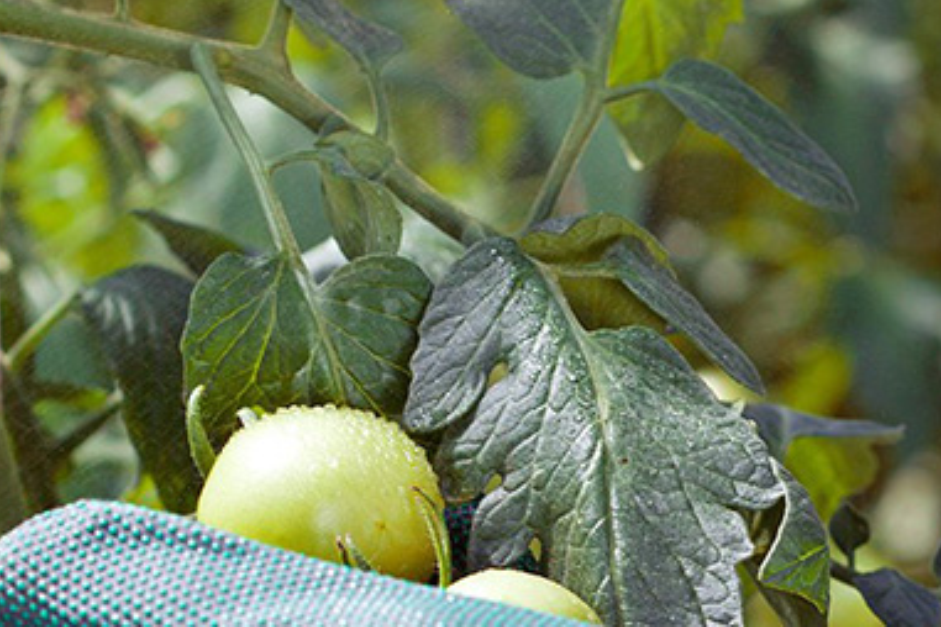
(1) How far does the camera sit from the branch at (179, 58)?
Solution: 63.8cm
(2) How far away from the viewer does the green tomato at (327, 487) sit?
Solution: 55.3cm
(3) How far does the branch at (179, 58) sit from the green tomato at (327, 487)?
Solution: 13.2cm
(4) So how far is pixel (465, 339) from pixel (529, 255)?
Solution: 3.8cm
(5) What is the true 3D distance from pixel (1, 16) to pixel (756, 127)?
Solution: 18.8cm
(6) Depth estimate for pixel (529, 255), please.
Solution: 60.8cm
